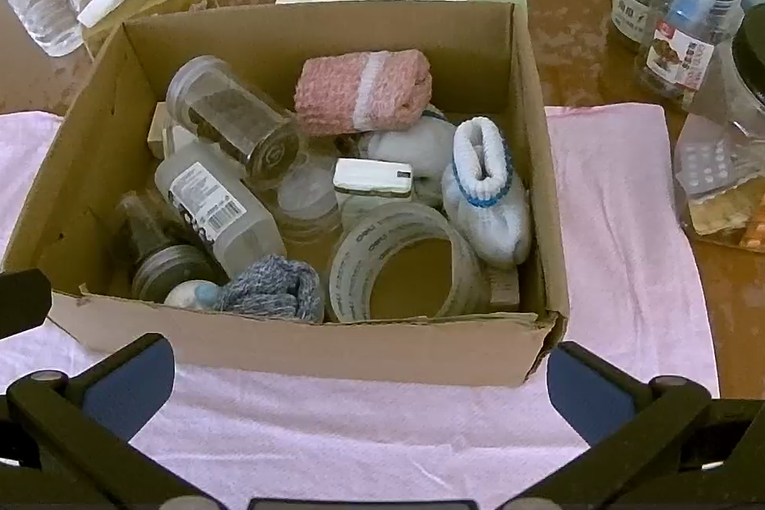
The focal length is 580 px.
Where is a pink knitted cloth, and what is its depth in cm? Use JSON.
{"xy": [364, 91], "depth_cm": 36.0}
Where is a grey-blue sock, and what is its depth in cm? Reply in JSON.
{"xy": [274, 287], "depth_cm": 29.1}
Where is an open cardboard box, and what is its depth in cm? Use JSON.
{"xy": [539, 158], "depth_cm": 28.5}
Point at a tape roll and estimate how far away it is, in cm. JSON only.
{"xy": [407, 271], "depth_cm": 36.6}
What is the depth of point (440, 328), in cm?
23.9
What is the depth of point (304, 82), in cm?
37.7
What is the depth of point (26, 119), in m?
0.496
